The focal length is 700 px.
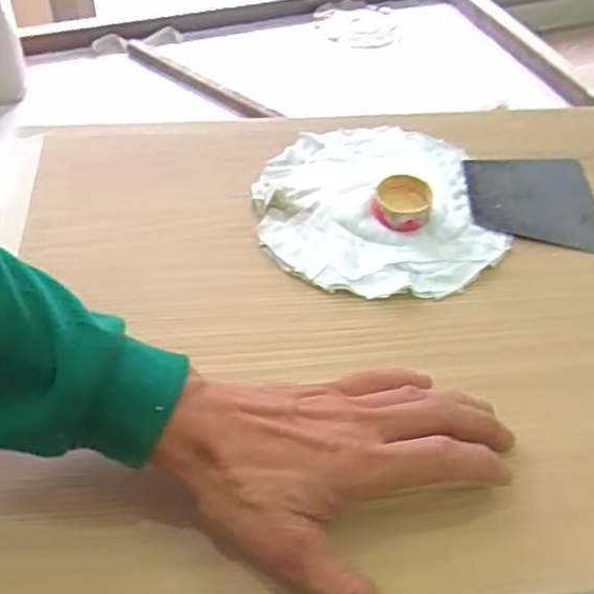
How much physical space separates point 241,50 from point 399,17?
1.201 feet

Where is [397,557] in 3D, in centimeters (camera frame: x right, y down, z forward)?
(4.8, 12.4, 33.8)

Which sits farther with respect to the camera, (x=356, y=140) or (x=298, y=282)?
(x=356, y=140)

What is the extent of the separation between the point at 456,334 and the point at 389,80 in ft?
3.795

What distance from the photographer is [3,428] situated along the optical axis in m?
0.306

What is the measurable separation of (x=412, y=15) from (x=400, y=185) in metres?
1.205

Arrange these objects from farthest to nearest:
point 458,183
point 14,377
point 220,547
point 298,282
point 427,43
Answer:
point 427,43
point 458,183
point 298,282
point 220,547
point 14,377

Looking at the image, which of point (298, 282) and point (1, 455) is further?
point (298, 282)

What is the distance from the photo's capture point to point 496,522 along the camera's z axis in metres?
0.355

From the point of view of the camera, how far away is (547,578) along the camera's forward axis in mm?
336

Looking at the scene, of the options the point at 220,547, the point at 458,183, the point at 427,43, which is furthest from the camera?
the point at 427,43

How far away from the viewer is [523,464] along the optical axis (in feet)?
1.231

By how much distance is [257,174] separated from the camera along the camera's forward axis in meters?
0.529

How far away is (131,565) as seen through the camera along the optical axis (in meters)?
0.334

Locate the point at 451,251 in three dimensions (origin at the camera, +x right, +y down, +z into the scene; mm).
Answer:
(105, -31, 478)

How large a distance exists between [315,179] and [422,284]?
0.402 ft

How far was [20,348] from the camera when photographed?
29.9 cm

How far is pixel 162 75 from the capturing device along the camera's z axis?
1.349 meters

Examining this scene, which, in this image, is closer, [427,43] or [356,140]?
[356,140]

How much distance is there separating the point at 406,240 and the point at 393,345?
8.8 centimetres

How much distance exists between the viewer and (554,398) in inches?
15.95

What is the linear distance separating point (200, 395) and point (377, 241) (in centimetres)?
19.7

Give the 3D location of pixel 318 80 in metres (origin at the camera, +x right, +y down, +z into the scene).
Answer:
(0.048, -0.478, 1.541)
